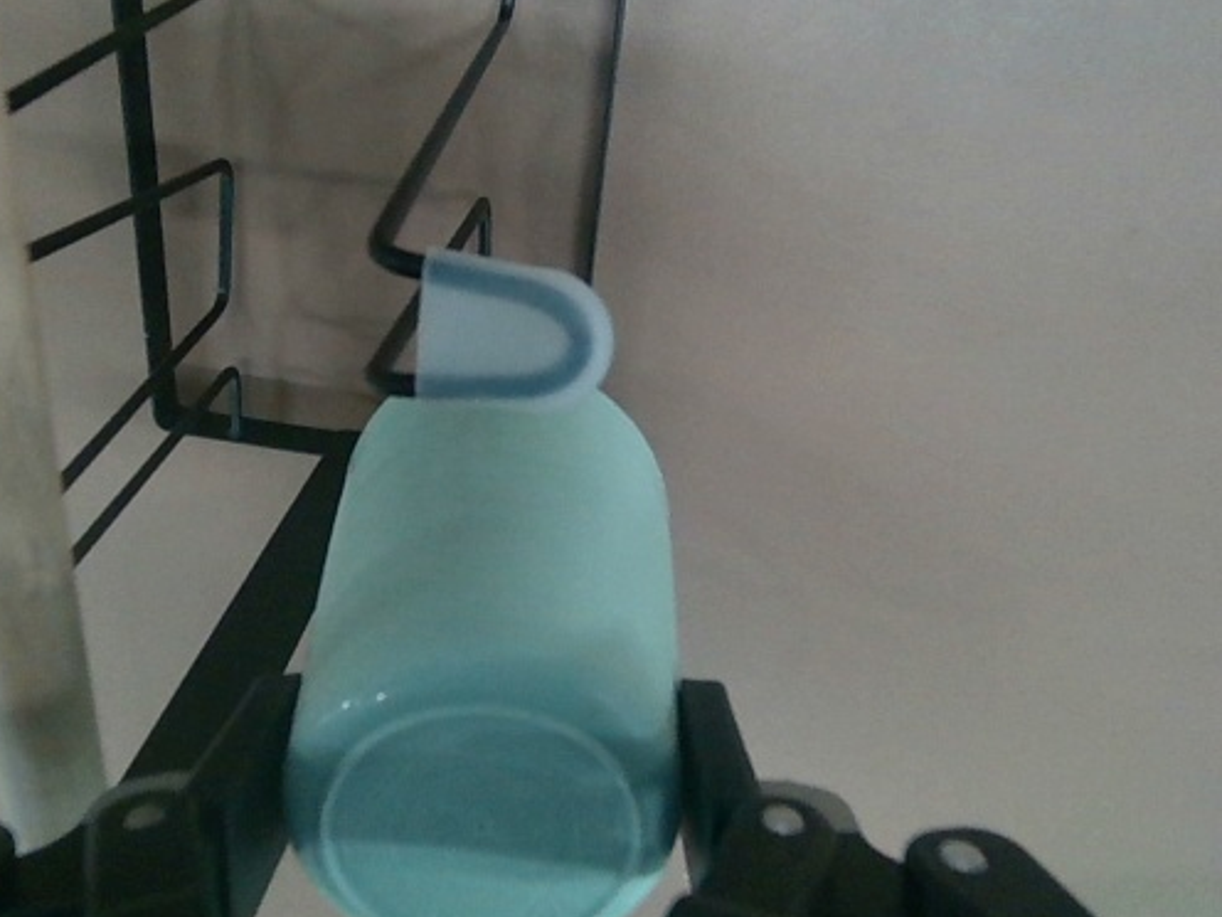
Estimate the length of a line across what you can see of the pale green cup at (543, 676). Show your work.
Real size ≈ 5.4 cm
Edge pixels: (306, 676), (676, 676)
Size in pixels = 676 − 306 = 370 px
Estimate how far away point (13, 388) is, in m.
0.105
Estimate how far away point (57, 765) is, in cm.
13.2
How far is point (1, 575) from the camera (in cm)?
11.4
